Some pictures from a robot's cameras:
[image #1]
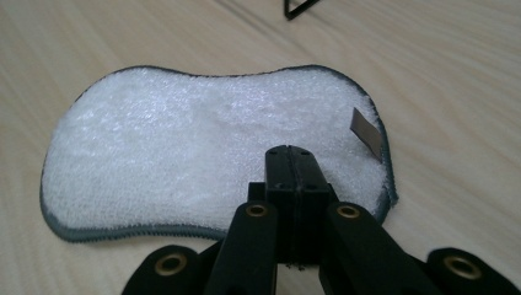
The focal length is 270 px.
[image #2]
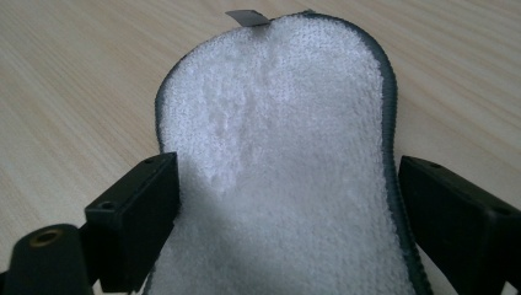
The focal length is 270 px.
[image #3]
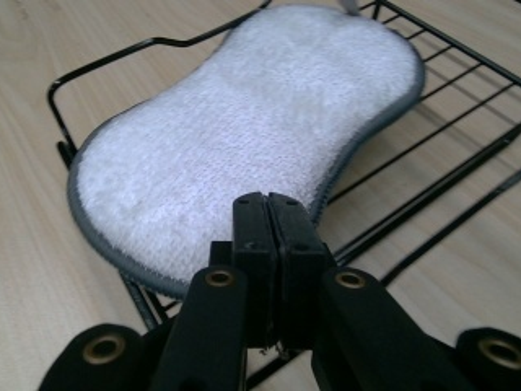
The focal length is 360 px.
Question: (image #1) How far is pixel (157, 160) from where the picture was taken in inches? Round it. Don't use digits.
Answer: Five inches

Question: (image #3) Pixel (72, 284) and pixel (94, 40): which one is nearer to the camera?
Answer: Pixel (72, 284)

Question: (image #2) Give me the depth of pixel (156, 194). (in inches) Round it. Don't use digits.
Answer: Three inches

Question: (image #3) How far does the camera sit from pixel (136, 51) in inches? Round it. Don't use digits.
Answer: Ten inches

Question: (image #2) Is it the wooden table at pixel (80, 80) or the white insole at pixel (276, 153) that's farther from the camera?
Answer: The wooden table

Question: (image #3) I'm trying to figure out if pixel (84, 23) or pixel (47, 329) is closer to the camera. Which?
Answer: Pixel (47, 329)

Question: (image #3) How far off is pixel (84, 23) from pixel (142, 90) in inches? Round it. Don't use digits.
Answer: Four inches

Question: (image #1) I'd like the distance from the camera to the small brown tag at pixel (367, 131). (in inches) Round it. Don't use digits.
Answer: Five inches

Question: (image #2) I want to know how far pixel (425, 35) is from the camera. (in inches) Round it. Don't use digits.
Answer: Five inches

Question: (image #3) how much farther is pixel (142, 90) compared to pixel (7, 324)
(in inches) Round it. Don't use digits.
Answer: Three inches

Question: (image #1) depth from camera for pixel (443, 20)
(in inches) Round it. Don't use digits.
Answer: Seven inches

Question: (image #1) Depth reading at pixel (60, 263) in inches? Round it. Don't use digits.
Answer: Five inches

